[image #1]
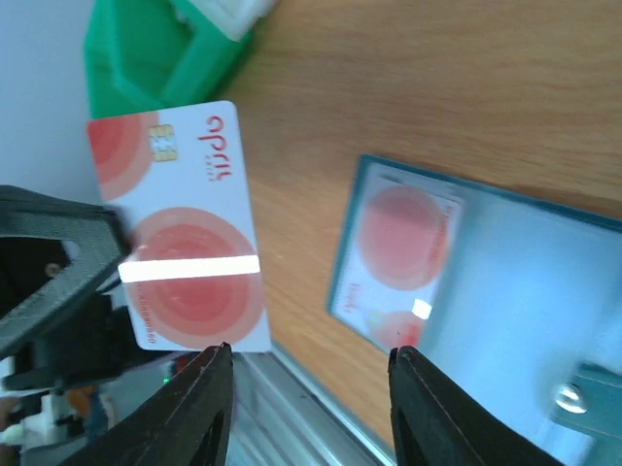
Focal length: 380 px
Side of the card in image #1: left.
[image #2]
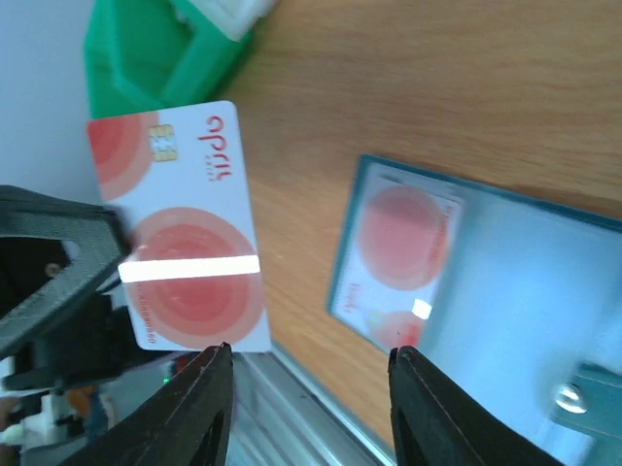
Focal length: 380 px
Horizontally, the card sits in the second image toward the left.
